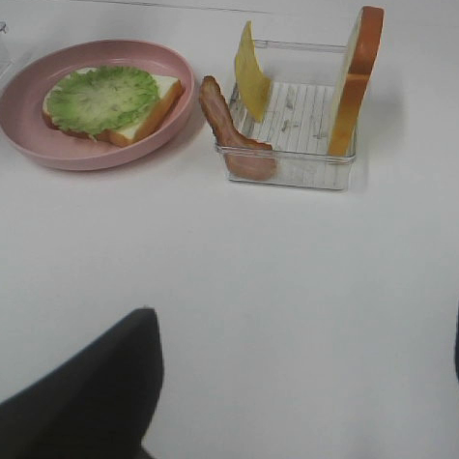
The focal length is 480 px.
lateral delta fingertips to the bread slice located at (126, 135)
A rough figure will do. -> Probably 17 cm left.
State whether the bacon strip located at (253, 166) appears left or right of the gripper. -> Left!
